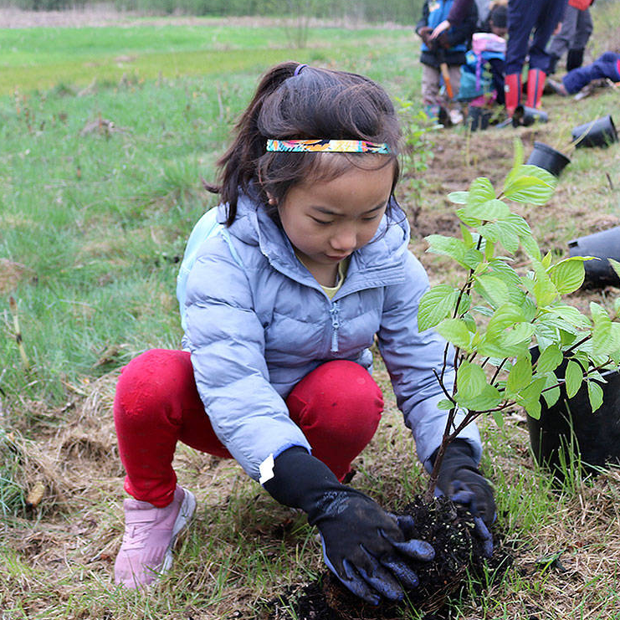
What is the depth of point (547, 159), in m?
4.625
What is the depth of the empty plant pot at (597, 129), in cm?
535.2
